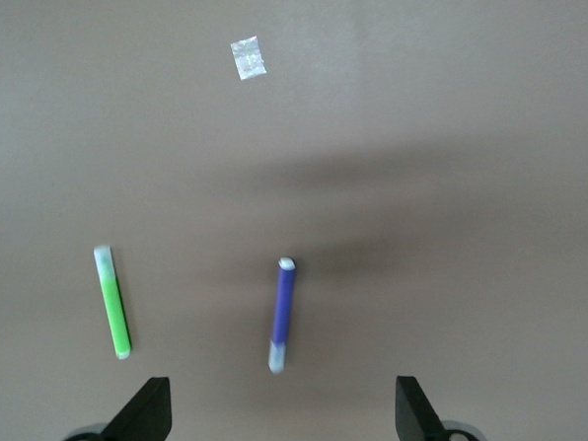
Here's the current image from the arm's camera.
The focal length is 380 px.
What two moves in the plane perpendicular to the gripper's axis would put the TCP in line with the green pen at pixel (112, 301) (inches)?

8 inches left, then 1 inch down

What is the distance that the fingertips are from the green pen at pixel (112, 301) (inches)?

12 inches

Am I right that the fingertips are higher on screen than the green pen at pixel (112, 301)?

no

